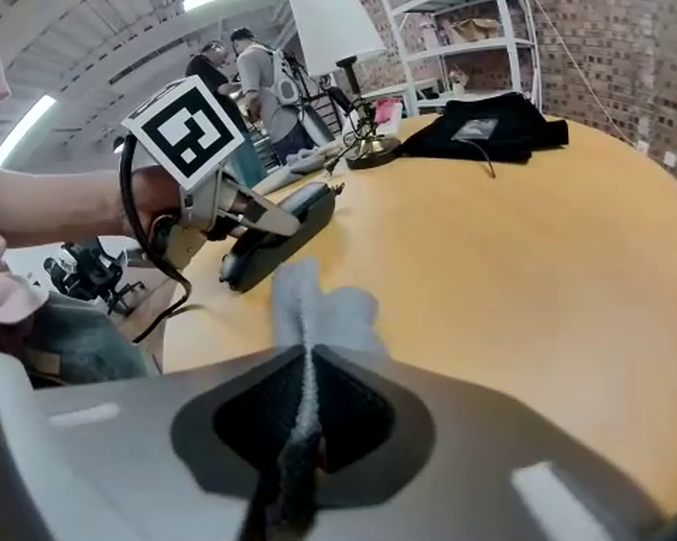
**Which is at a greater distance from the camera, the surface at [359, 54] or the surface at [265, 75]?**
the surface at [265, 75]

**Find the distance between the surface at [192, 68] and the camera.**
roughly 82.6 centimetres

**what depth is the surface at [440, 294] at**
roughly 17.7 centimetres

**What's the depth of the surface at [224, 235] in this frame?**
roughly 22.4 centimetres

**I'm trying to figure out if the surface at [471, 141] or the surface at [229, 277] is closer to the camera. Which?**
the surface at [229, 277]

